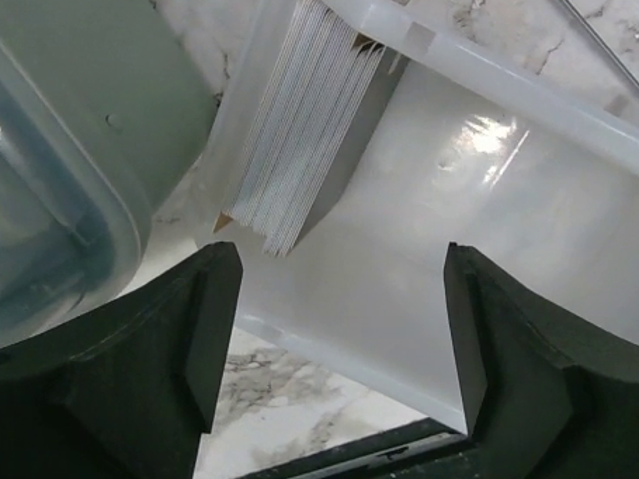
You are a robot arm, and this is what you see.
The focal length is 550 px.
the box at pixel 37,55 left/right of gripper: left
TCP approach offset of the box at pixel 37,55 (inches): 1.3
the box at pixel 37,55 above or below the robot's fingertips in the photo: above
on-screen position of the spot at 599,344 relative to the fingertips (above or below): below
